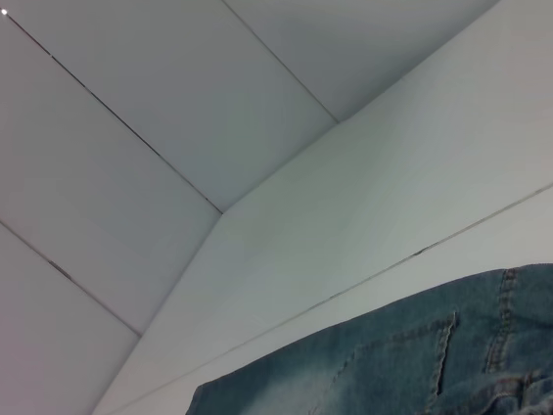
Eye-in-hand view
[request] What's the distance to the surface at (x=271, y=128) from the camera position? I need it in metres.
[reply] From the lens, the surface at (x=271, y=128) is about 1.22 metres away.
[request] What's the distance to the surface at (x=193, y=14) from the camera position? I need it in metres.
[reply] From the lens, the surface at (x=193, y=14) is about 1.11 metres away.
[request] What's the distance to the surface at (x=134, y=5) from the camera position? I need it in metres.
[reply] From the lens, the surface at (x=134, y=5) is about 1.13 metres away.
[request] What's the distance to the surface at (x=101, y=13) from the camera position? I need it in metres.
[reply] From the lens, the surface at (x=101, y=13) is about 1.16 metres away.
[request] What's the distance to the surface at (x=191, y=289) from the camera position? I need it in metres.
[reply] From the lens, the surface at (x=191, y=289) is about 1.12 metres away.
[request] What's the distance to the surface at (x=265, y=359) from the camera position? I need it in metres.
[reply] From the lens, the surface at (x=265, y=359) is about 0.61 metres away.
